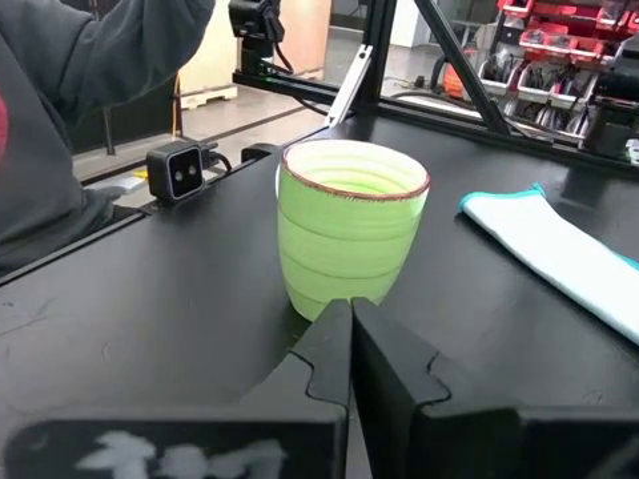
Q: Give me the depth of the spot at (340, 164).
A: 28.4cm from the camera.
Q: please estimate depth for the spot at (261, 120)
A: The spot at (261, 120) sits about 327.9cm away.
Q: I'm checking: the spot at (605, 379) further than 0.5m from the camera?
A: No
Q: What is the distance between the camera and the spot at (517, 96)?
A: Estimated at 209.9cm.
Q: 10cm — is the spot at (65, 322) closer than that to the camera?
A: No
